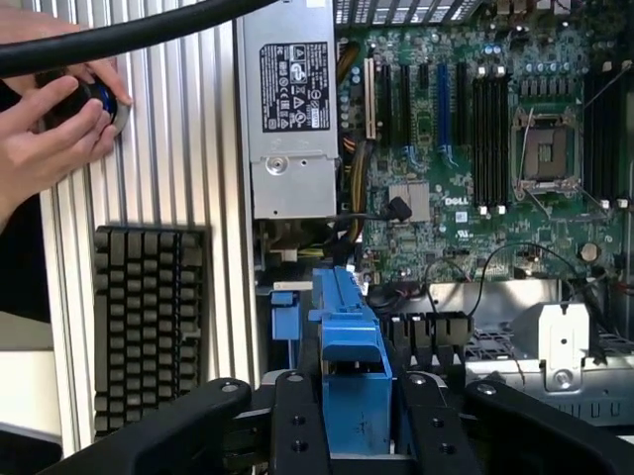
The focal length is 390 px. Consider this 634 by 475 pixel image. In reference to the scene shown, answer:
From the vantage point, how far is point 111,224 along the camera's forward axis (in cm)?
46.9

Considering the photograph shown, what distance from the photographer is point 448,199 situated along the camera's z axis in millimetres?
444

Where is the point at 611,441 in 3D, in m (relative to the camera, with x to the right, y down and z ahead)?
(0.062, 0.042, 0.081)

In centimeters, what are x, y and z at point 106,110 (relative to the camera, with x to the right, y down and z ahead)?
(-23.1, -14.5, 42.5)

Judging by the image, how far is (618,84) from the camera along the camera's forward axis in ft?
1.399

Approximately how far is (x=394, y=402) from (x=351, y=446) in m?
0.018

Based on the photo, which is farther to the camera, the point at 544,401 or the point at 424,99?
the point at 424,99

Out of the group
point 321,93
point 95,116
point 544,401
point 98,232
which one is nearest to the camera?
point 321,93

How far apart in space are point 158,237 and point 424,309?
12.56 inches

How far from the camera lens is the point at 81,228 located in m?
0.470

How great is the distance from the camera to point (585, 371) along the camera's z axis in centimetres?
37.6

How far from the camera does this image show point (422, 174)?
0.442 meters

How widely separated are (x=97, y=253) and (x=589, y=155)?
0.567m

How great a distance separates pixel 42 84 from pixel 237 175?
8.84 inches

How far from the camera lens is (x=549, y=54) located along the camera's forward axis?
16.80 inches

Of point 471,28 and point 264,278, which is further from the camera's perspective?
point 471,28

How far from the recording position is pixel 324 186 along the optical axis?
0.972 feet

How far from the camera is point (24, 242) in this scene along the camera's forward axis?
0.692m

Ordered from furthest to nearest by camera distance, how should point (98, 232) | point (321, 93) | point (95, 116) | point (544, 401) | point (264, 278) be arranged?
point (98, 232)
point (95, 116)
point (544, 401)
point (264, 278)
point (321, 93)

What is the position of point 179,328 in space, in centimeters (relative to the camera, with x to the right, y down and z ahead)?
(-15.7, 9.9, 44.7)

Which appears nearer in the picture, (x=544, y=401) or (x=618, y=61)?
(x=544, y=401)

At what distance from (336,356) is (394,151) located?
1.179 feet

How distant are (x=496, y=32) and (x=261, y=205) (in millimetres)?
342
